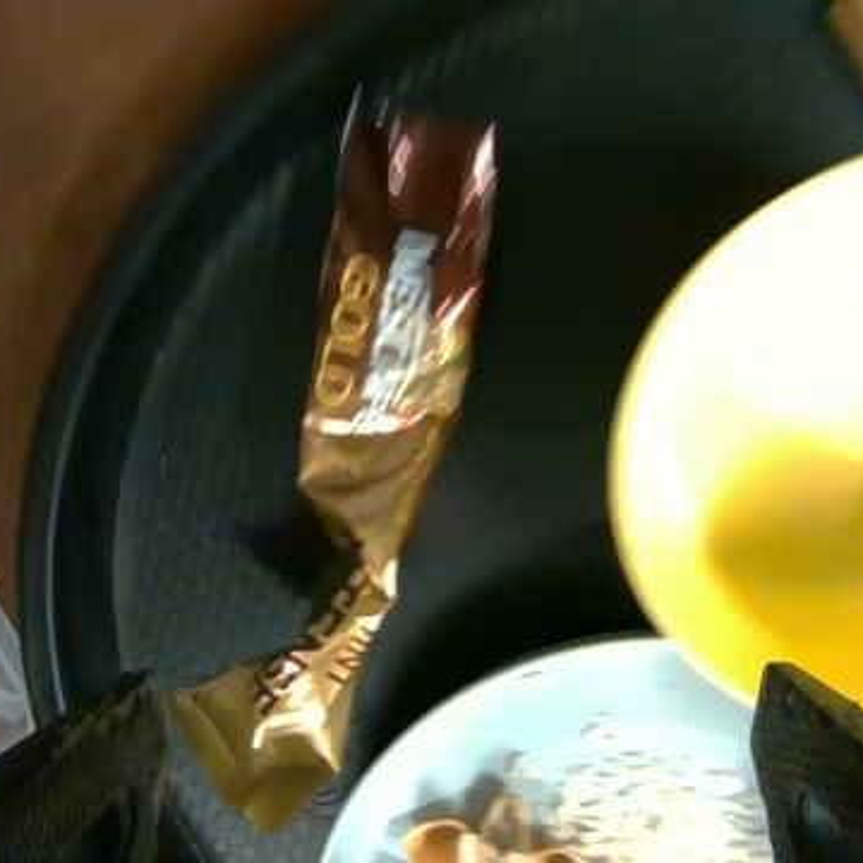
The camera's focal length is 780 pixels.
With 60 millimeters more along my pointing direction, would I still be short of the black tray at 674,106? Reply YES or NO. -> YES
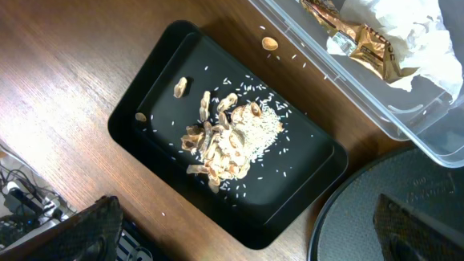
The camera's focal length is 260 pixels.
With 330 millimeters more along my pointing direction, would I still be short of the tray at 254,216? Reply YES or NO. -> NO
